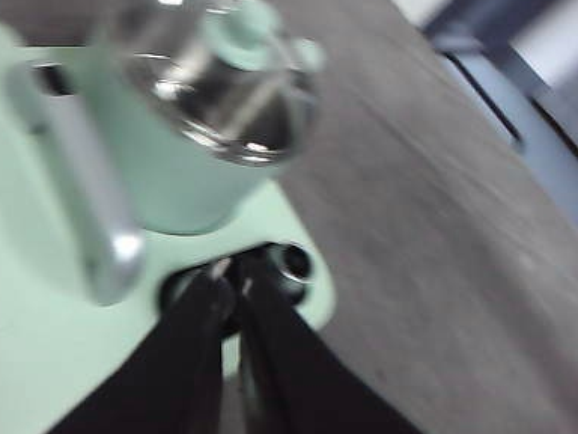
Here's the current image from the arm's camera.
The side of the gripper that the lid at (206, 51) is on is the left.
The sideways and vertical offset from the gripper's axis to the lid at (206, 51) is 1.5 cm to the left and 3.6 cm down.
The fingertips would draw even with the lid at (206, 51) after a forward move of 30.4 cm.
